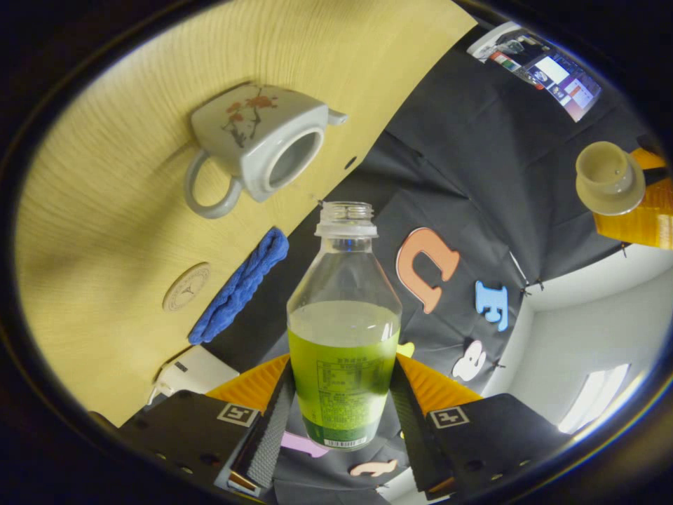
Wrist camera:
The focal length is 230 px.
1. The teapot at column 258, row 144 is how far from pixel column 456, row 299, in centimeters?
103.3 centimeters.
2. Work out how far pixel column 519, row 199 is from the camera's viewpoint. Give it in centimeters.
84.4 centimeters.
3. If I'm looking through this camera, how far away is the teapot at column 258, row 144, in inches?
4.2 inches.
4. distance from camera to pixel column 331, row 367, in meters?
0.093 meters.
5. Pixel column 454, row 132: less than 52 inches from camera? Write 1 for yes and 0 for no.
1
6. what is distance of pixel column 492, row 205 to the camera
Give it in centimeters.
97.9 centimeters.
